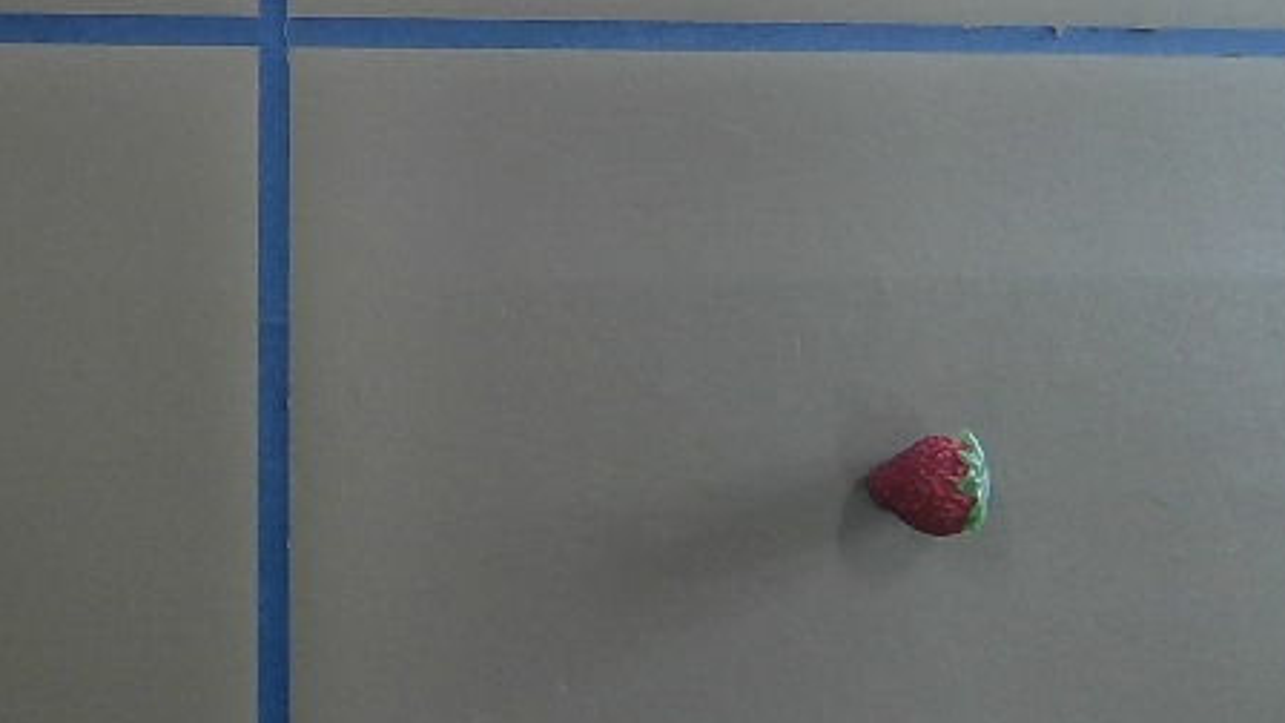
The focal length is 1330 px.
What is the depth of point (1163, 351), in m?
0.455
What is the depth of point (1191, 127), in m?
0.461
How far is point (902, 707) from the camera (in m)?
0.440
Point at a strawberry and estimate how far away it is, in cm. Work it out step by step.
Pixel: (936, 483)
Edges: (880, 501), (988, 474)
Size in the image = sqrt((988 - 880)^2 + (501 - 474)^2) = 111 px
Real size: about 3.4 cm
Distance = focal length * real size / size in the image = 1330 * 3.4 / 111 = 40.7 cm
